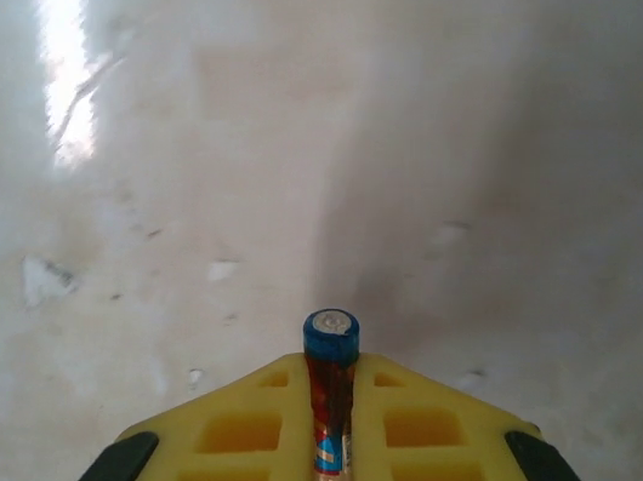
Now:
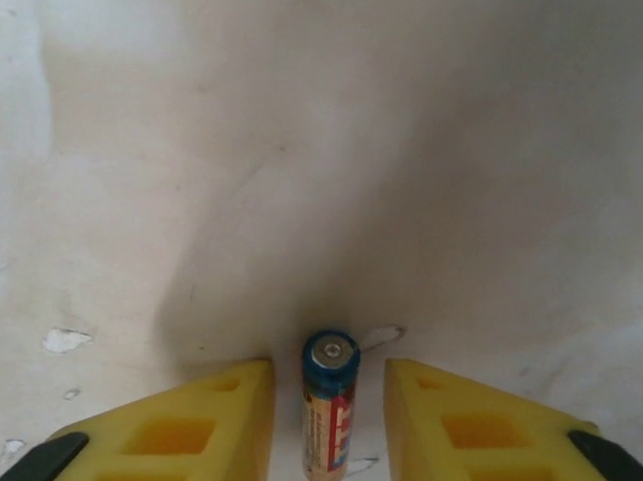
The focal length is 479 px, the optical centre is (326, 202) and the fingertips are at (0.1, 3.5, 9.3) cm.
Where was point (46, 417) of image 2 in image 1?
[215, 344]
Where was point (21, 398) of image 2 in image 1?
[197, 326]
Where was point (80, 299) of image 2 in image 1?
[232, 233]
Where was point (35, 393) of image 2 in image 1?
[206, 320]
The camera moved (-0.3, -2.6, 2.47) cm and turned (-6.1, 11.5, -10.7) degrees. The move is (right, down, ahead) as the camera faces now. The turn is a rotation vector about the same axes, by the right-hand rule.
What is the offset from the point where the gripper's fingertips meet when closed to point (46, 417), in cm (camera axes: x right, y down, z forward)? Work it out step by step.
In image 1: (215, 344)
Lens distortion: small
Corrected for the turn = (215, 344) rotated by (6.1, -11.5, 10.7) degrees = (90, 265)
Disparity in y = 265 - 417 = -152 px
Pixels from centre = 265 - 202 = 63 px
Depth = (focal length × move down - pixels from centre × move ahead) / disparity = (479 × (-2.6) - 63 × 2.47) / (-152) = (-1245.4 - 155.61) / (-152) = -1401.01 / (-152) = 9.2 cm
Right of the camera = (x - centre x) × depth / focal length = (46 - 326) × 9.2 / 479 = -5.4 cm
Down from the camera = (y - centre y) × depth / focal length = (417 - 202) × 9.2 / 479 = 4.1 cm
Offset = (right, down, depth) - fingertips = (-5.4, 4.1, 9.2) - (0.1, 3.5, 9.3) = (-5.5, 0.6, -0.1) cm
Between the fingers? no
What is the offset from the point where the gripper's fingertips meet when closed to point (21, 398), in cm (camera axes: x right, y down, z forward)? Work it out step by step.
In image 1: (197, 326)
Lens distortion: small
Corrected for the turn = (197, 326) rotated by (6.1, -11.5, 10.7) degrees = (73, 244)
Disparity in y = 244 - 398 = -154 px
Pixels from centre = 244 - 202 = 42 px
Depth = (focal length × move down - pixels from centre × move ahead) / disparity = (479 × (-2.6) - 42 × 2.47) / (-154) = (-1245.4 - 103.74) / (-154) = -1349.14 / (-154) = 8.8 cm
Right of the camera = (x - centre x) × depth / focal length = (21 - 326) × 8.8 / 479 = -5.6 cm
Down from the camera = (y - centre y) × depth / focal length = (398 - 202) × 8.8 / 479 = 3.6 cm
Offset = (right, down, depth) - fingertips = (-5.6, 3.6, 8.8) - (0.1, 3.5, 9.3) = (-5.7, 0.1, -0.5) cm
Between the fingers? no
